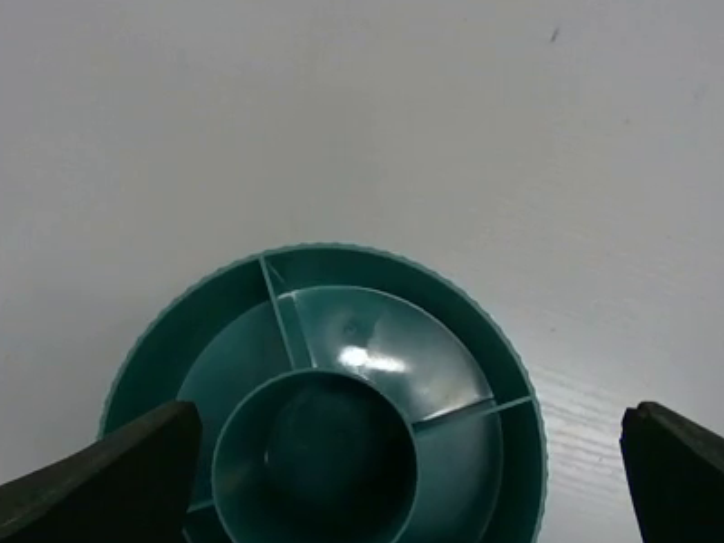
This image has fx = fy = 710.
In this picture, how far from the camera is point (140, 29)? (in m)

Its depth is about 0.36m.

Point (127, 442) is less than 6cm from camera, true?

Nope

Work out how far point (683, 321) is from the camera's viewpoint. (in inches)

13in or so.

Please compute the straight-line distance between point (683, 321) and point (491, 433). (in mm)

Close to 122mm.

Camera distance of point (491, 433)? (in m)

Somewhere near 0.27m.

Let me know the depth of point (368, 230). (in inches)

The camera is 13in from point (368, 230).

